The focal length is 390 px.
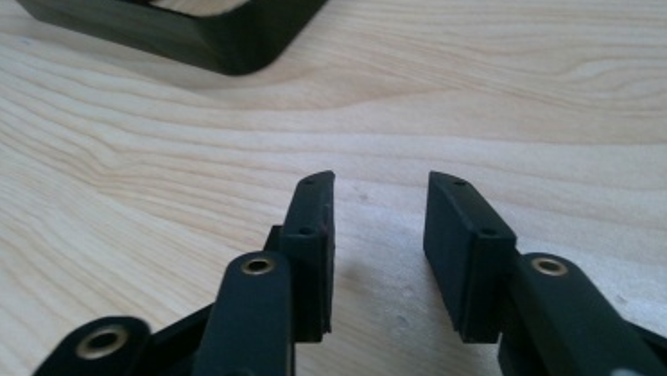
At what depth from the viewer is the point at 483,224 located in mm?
73

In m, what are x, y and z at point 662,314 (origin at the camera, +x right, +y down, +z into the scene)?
(0.080, 0.031, 0.090)

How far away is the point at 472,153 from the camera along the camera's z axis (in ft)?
0.413

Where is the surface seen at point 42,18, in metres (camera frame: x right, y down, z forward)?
(-0.174, -0.101, 0.239)

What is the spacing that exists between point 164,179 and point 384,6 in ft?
0.403

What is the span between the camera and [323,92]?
0.156 meters

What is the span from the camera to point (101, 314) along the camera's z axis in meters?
0.124

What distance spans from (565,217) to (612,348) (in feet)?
0.216

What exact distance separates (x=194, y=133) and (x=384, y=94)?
0.078 m

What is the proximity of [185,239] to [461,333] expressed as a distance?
3.73 inches

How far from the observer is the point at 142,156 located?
15.9 cm

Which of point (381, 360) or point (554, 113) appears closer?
point (381, 360)

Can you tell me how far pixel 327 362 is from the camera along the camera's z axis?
4.00 inches

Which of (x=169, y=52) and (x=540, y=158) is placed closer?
(x=540, y=158)

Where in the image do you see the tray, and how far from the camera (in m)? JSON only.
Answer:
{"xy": [239, 52], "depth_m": 0.162}

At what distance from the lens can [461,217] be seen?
7.6 centimetres

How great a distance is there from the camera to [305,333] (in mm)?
78

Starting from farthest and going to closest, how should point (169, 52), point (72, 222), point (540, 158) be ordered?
point (169, 52), point (72, 222), point (540, 158)
